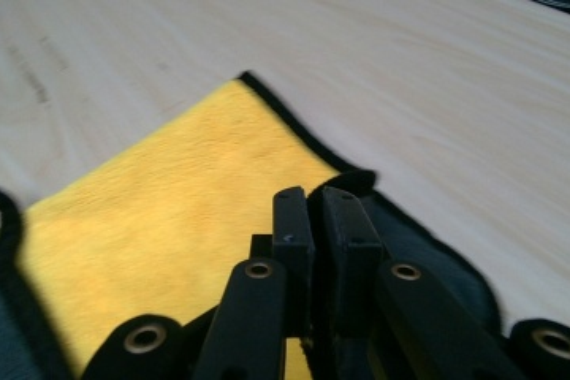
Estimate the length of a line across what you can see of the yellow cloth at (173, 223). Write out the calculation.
True size ≈ 14.0 cm
Opposite edges: (45, 305), (301, 143)
Size in pixels = √((301 − 45)² + (305 − 143)²) = 303 px
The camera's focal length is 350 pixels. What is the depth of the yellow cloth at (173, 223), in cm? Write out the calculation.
Distance from the camera = focal length × true size ÷ size in pixels = 350 × 14.0 ÷ 303 = 16.2 cm
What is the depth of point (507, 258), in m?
0.154
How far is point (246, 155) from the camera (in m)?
0.184
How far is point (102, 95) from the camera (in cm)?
24.0
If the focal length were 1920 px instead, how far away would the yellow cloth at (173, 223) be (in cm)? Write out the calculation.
Distance from the camera = focal length × true size ÷ size in pixels = 1920 × 14.0 ÷ 303 = 88.7 cm
